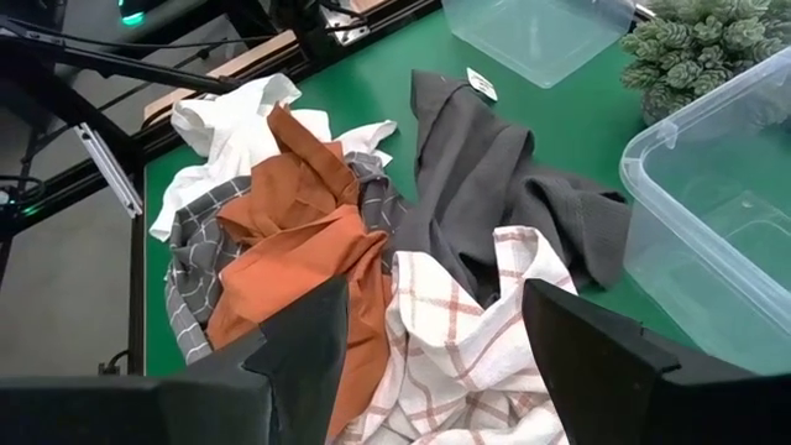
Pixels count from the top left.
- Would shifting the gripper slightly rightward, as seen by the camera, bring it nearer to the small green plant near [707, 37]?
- yes
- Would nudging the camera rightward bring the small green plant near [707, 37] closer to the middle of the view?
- yes
